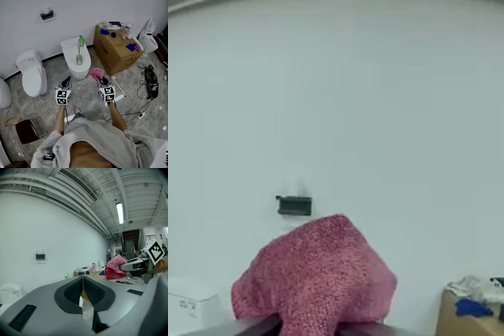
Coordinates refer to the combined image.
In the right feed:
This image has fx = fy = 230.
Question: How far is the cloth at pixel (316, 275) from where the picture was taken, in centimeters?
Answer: ~9 centimeters.

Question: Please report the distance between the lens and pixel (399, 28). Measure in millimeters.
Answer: ~1293 millimeters.

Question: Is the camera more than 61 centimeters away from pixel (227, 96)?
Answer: Yes.

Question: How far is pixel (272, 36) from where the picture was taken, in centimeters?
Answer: ~134 centimeters.

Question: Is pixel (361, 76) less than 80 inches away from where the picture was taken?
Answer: Yes.

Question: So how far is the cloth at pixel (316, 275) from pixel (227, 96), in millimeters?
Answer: ~1438 millimeters.

